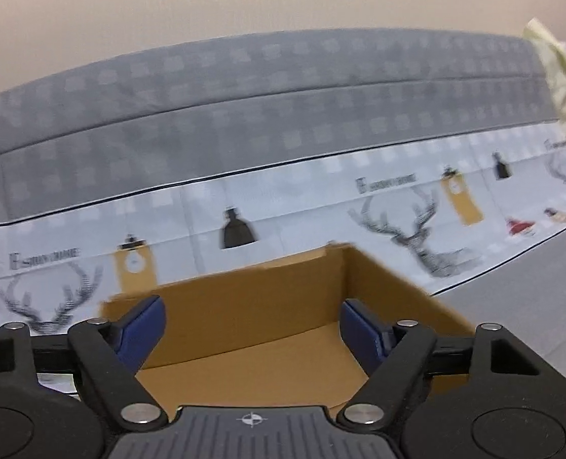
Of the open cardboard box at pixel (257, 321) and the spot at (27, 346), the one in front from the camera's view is the spot at (27, 346).
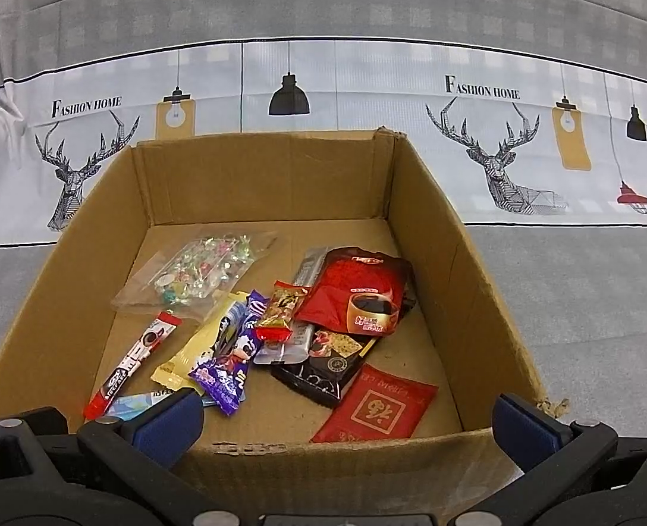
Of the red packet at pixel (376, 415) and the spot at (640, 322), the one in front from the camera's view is the red packet at pixel (376, 415).
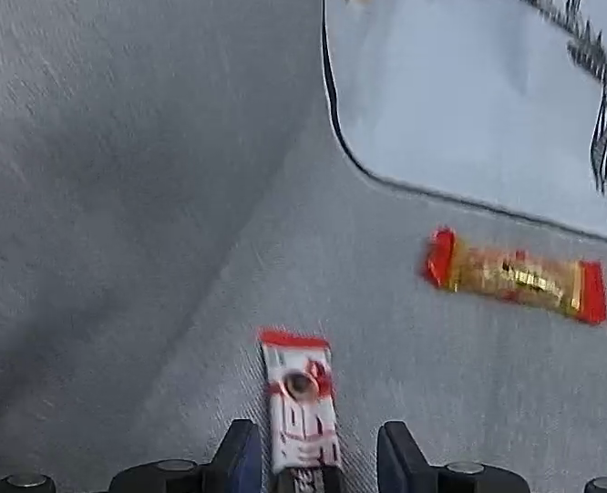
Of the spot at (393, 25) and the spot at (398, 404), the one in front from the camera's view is the spot at (398, 404).
